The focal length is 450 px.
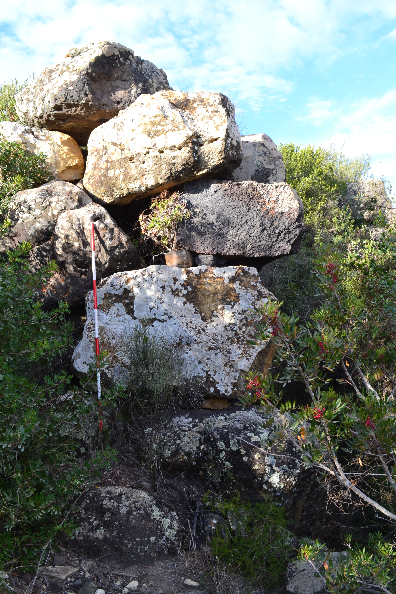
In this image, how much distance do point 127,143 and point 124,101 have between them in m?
1.12

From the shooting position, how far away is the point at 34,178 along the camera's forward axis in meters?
6.43

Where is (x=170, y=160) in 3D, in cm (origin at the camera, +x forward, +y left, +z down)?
(591, 36, -177)

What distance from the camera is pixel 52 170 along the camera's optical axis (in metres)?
6.65

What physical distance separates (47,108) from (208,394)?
15.6 ft

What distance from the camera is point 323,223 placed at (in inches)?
380

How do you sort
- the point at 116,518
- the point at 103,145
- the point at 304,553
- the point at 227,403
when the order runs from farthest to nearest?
the point at 103,145 > the point at 227,403 > the point at 116,518 > the point at 304,553

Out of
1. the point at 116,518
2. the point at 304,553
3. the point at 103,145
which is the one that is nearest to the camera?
the point at 304,553

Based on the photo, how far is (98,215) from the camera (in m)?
5.78

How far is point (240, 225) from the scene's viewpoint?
19.8 ft

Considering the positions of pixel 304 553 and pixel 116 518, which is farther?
pixel 116 518

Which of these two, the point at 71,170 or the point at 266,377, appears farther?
the point at 71,170

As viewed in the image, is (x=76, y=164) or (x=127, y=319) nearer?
(x=127, y=319)

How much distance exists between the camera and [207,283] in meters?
5.47

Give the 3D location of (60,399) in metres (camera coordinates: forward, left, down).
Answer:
(4.15, 1.26, 0.94)

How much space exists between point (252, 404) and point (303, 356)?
1541mm

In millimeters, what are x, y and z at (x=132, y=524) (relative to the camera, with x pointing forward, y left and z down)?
(3554, 517, 1787)

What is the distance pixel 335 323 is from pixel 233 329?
1.84m

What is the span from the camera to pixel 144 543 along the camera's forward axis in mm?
3500

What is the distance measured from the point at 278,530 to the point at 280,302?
5.75ft

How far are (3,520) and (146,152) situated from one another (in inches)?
178

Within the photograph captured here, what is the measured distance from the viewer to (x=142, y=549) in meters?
3.48

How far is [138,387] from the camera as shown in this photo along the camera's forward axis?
15.4 feet
